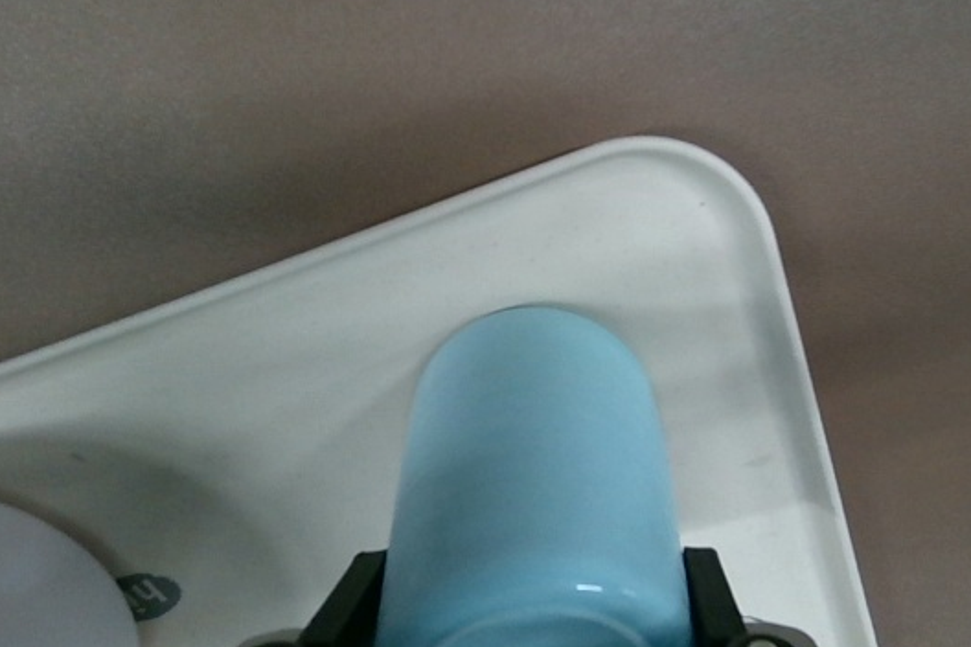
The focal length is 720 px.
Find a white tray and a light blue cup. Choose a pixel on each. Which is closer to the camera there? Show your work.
White tray: pixel (212, 440), depth ≈ 19.3 cm
Light blue cup: pixel (534, 620), depth ≈ 11.5 cm
Compare the depths: 11.5 < 19.3
Closer: light blue cup
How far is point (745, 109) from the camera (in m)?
0.177
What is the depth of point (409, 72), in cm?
16.7
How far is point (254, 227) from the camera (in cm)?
17.6
